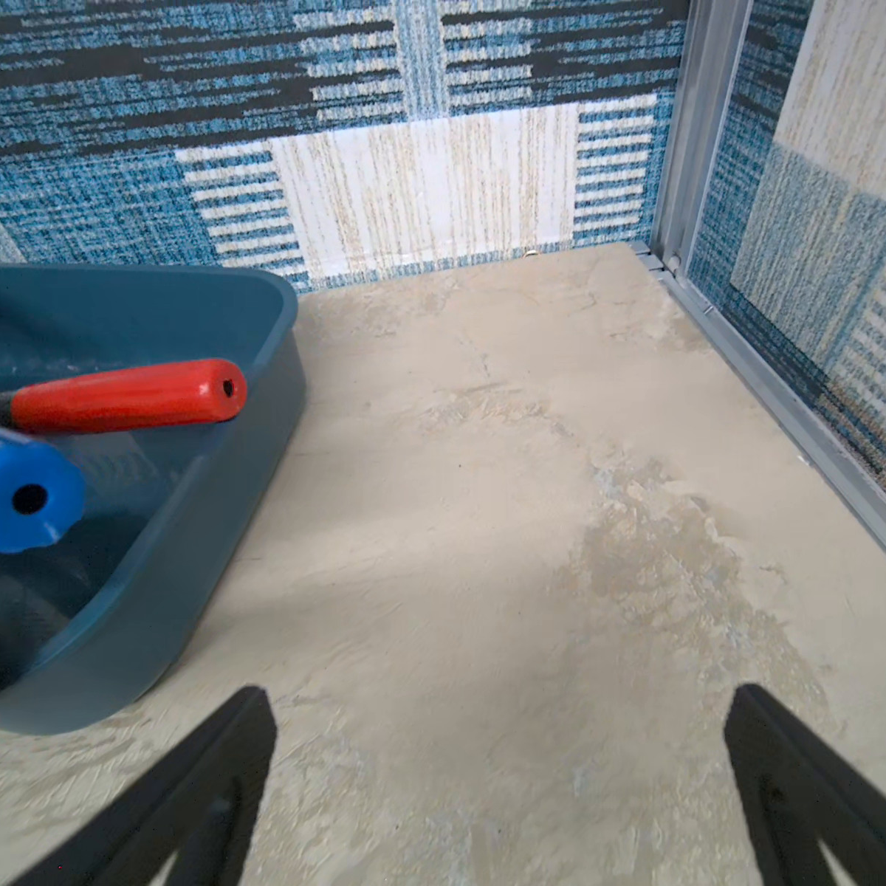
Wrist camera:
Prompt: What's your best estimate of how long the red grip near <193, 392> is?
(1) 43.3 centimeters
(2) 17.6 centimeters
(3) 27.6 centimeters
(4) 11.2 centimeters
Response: 4

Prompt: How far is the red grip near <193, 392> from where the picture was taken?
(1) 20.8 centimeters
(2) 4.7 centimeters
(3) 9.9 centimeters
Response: 1

